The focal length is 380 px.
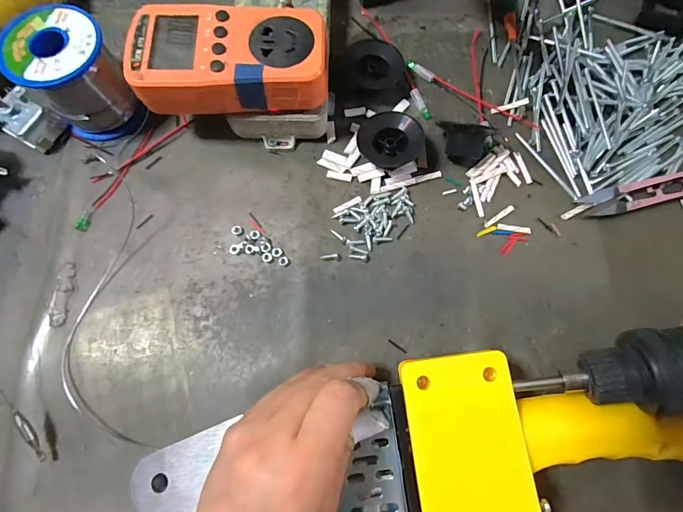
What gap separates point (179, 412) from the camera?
250 mm

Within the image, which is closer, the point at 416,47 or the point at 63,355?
the point at 63,355

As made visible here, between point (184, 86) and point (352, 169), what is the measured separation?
12.5 cm

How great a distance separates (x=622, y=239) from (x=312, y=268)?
23.6 centimetres

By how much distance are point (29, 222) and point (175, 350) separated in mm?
151

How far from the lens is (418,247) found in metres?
0.279

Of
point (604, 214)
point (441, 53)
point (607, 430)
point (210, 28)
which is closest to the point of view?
point (607, 430)

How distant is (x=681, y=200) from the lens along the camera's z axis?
286 millimetres

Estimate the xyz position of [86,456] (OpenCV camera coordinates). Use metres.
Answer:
(-0.159, 0.125, 0.247)

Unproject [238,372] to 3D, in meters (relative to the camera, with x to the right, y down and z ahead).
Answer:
(-0.067, 0.077, 0.256)

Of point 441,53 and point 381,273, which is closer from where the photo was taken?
point 381,273

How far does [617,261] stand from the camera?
0.895 ft

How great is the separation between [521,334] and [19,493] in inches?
12.98

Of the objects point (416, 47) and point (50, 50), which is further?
point (416, 47)

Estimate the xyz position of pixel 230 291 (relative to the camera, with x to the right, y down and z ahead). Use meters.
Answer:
(-0.078, 0.025, 0.273)

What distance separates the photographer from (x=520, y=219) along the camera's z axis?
28.4 centimetres

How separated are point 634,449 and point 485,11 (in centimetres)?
35.7

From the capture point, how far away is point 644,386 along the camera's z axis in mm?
177

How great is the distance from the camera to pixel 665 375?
17.2 centimetres

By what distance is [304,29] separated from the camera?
0.252 metres

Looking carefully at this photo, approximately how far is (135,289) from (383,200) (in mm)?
188

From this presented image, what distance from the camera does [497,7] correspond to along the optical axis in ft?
1.110

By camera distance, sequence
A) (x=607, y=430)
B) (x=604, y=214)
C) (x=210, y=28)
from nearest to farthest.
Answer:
(x=607, y=430) → (x=210, y=28) → (x=604, y=214)
